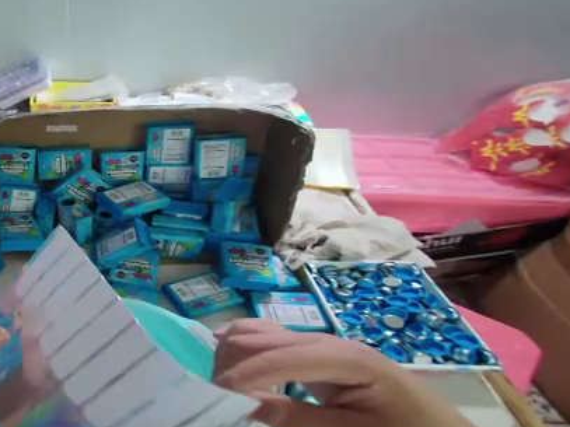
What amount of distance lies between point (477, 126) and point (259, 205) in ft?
3.145

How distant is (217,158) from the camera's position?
807mm

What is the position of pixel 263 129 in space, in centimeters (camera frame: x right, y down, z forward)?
(-2.9, -19.3, 87.0)

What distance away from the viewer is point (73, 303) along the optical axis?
0.253m

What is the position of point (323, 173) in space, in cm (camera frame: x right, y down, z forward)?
(7.3, -11.3, 112.9)

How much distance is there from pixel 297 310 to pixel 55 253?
0.575 metres

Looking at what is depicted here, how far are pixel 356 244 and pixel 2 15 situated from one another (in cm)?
108.6

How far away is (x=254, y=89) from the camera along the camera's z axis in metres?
1.231

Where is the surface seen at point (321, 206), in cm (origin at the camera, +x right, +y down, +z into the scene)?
(6.5, -1.9, 106.5)

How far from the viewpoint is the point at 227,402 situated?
0.230 m

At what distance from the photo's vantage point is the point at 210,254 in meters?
0.839

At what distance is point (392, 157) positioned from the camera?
162.7 cm

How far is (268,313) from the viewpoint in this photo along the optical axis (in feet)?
2.574

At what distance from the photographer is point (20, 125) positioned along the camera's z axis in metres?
0.681

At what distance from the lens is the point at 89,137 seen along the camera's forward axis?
74.0cm
